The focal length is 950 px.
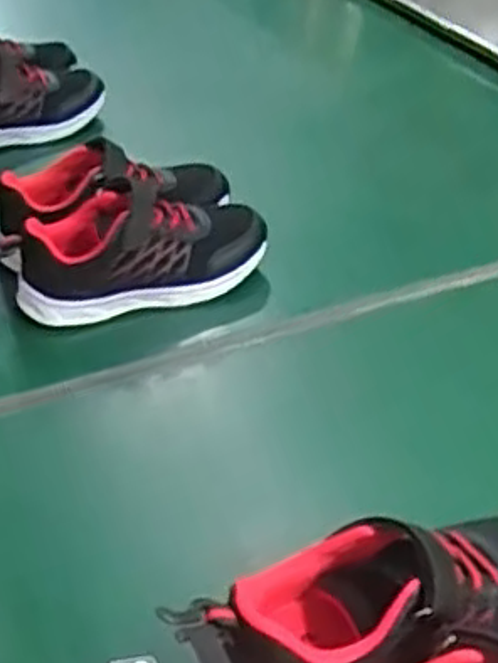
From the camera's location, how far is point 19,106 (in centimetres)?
94.4

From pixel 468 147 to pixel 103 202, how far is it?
20.17 inches

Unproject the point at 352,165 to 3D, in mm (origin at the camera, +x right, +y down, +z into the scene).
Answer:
(114, -184, 1079)

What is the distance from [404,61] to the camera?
1096 mm

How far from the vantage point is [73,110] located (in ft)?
3.236

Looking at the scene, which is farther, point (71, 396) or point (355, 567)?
point (71, 396)

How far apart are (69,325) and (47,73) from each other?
0.365m

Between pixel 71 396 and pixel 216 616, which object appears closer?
pixel 216 616

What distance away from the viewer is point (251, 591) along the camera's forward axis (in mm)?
476

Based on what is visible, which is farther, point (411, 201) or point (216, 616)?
point (411, 201)

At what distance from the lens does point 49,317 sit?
2.444ft

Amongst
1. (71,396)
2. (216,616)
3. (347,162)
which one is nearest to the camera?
(216,616)

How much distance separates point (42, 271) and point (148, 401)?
0.481 ft

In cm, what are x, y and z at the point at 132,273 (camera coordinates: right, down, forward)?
(-9.2, -4.6, 74.4)

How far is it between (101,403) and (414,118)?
1.881 ft

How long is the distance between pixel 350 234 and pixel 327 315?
348 millimetres

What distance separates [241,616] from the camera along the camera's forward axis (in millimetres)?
452

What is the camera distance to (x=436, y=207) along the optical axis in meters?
1.112

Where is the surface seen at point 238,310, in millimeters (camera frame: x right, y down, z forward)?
(-10, -17, 800)

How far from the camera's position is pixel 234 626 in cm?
45.6

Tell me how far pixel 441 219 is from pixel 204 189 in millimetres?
379

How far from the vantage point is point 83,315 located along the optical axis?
2.447 feet

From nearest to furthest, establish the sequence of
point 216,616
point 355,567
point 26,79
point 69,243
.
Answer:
point 216,616 → point 355,567 → point 69,243 → point 26,79
